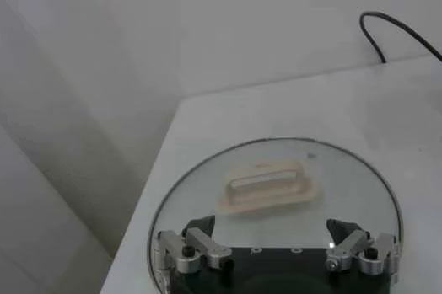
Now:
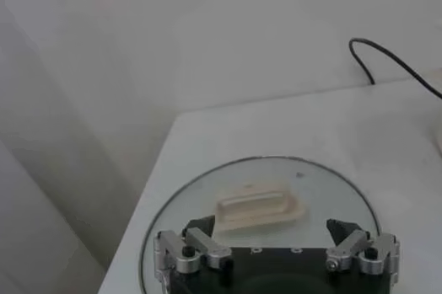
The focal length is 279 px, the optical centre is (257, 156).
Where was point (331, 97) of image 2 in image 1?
[340, 77]
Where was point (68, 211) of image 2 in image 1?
[75, 200]
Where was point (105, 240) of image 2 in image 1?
[113, 229]
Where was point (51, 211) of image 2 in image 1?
[56, 200]
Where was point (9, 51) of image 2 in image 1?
[6, 36]
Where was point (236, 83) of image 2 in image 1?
[241, 65]
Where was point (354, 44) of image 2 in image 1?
[365, 18]
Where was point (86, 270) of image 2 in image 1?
[94, 259]
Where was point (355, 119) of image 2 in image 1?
[367, 98]
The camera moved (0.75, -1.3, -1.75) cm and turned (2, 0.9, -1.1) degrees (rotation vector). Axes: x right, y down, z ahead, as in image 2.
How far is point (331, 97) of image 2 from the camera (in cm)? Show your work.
Same point in image 1: (340, 77)
Lens distortion: small
Corrected for the turn = (340, 77) rotated by (-2, -0.9, 1.1) degrees = (336, 89)
Parallax in y = 89 − 97 = -8 px, too small to triangulate
Depth by eye ≈ 60.2 cm
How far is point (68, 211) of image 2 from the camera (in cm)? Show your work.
Same point in image 1: (75, 200)
Lens distortion: small
Corrected for the turn = (75, 200) rotated by (-2, -0.9, 1.1) degrees = (67, 207)
Parallax in y = 207 − 211 = -4 px, too small to triangulate
Depth by eye ≈ 78.8 cm
